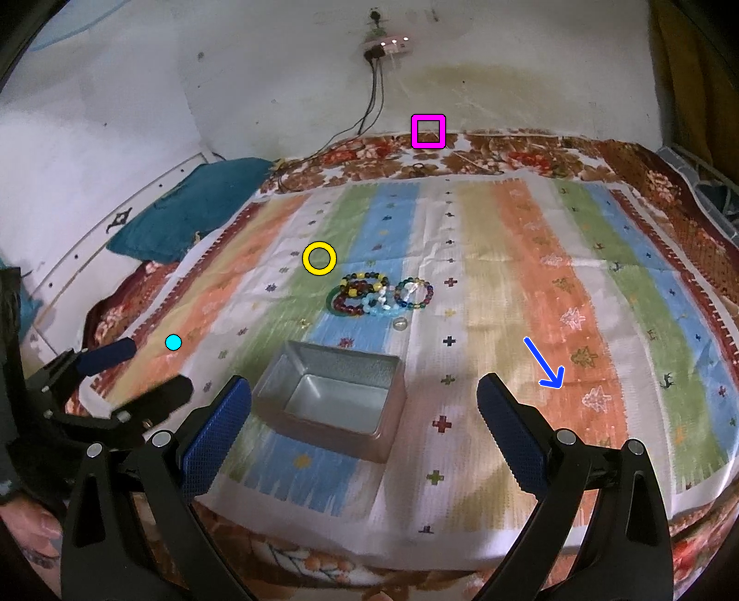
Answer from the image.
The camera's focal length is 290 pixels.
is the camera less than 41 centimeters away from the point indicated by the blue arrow yes
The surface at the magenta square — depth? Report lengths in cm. 90 centimeters
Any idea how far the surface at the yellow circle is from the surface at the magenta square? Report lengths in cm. 71 centimeters
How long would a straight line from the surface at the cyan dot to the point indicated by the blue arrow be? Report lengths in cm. 63 centimeters
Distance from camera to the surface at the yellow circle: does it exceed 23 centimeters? yes
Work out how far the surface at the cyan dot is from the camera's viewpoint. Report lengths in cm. 46 centimeters
